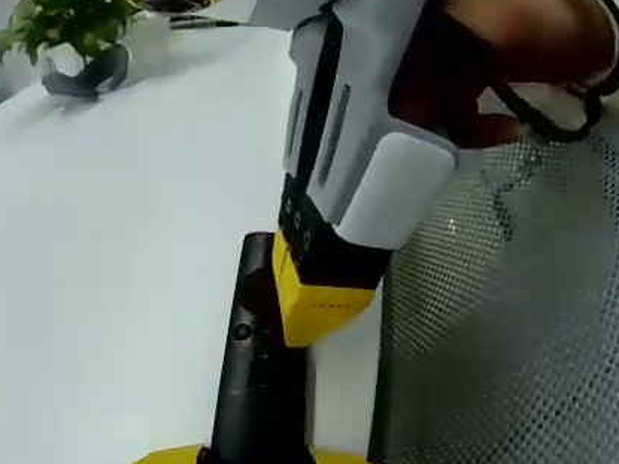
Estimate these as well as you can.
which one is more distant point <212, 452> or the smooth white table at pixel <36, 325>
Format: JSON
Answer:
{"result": "smooth white table at pixel <36, 325>"}
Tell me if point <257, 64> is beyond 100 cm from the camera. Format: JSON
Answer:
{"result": false}
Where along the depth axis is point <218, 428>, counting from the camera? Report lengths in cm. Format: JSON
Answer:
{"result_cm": 10.9}
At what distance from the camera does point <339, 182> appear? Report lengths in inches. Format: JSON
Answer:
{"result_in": 3.0}
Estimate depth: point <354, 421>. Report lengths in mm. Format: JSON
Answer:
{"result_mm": 124}
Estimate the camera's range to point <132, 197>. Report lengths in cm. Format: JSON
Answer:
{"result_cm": 22.4}
